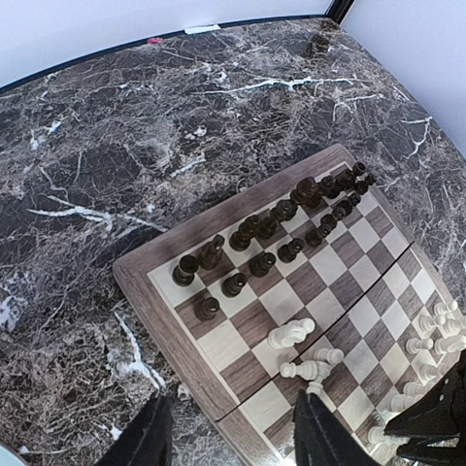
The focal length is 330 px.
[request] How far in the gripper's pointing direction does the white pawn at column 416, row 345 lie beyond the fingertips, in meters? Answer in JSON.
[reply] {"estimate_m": 0.145}
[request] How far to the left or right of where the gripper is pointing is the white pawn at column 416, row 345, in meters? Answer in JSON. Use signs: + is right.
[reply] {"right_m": 0.180}
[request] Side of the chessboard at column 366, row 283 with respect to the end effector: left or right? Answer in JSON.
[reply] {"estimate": "right"}
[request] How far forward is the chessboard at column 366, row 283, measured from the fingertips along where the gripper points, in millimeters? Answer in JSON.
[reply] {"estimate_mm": 191}
